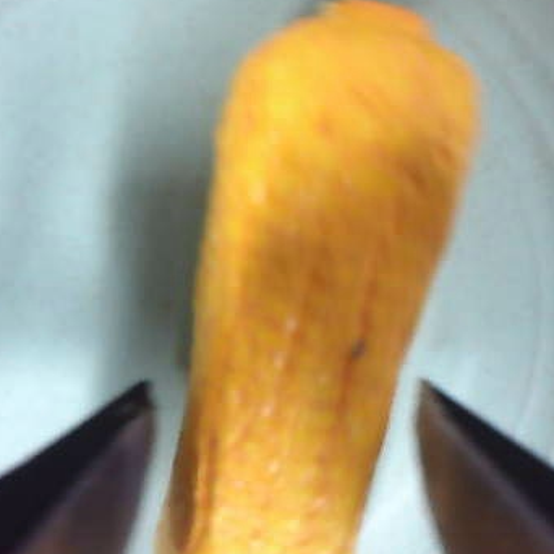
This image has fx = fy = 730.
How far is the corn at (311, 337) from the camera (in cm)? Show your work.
True span ≈ 3.5 cm
Opposite edges: (193, 304), (402, 364)
Span in the image = √((402 - 193)² + (364 - 304)²) = 217 px
Depth = focal length × true span / span in the image = 730 × 3.5 / 217 = 11.8 cm
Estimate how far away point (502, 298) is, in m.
0.150
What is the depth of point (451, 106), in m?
0.108
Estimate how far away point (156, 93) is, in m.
0.135
